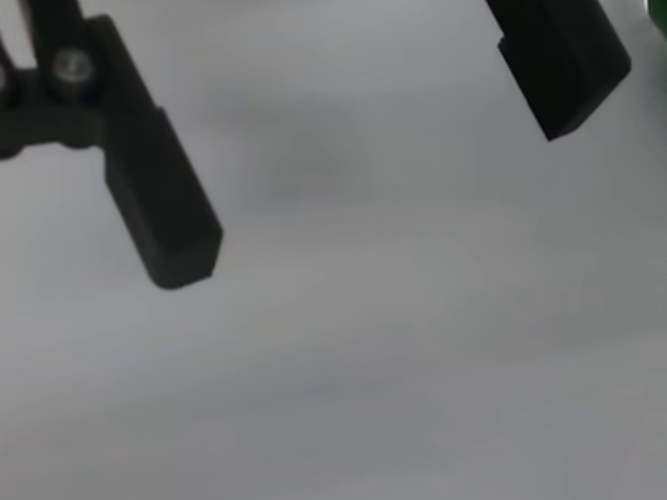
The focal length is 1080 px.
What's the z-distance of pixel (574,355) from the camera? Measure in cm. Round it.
24 centimetres
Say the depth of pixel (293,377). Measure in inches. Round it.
10 inches
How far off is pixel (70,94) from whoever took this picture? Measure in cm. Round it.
14 centimetres
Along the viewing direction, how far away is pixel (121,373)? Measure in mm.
248 millimetres
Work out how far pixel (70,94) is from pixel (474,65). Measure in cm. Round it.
17 centimetres
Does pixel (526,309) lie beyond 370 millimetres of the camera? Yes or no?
no
